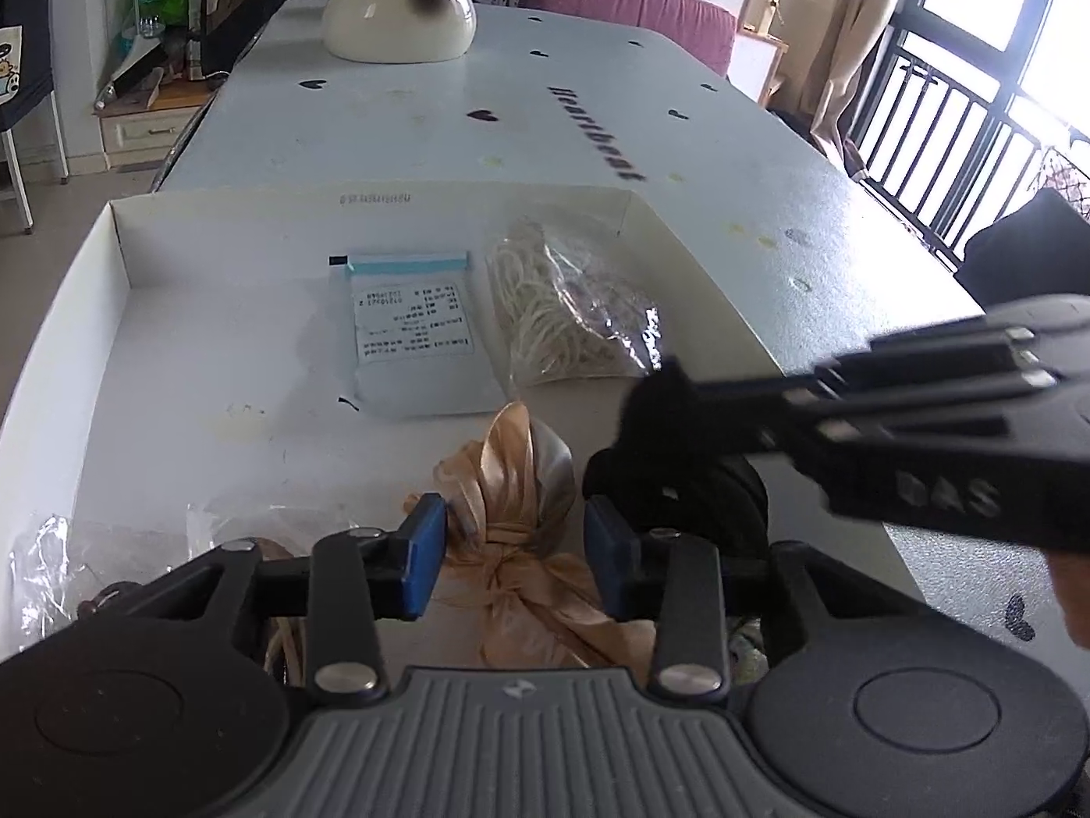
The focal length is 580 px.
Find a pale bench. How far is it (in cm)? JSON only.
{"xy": [597, 115], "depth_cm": 54.2}
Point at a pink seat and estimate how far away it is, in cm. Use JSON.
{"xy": [628, 11], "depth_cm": 161.4}
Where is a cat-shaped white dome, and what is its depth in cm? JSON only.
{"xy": [402, 11], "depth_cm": 52.4}
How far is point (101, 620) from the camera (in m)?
0.060
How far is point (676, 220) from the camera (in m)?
0.402
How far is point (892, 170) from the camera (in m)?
2.360
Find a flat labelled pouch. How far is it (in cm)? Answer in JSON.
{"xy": [413, 335], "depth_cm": 25.0}
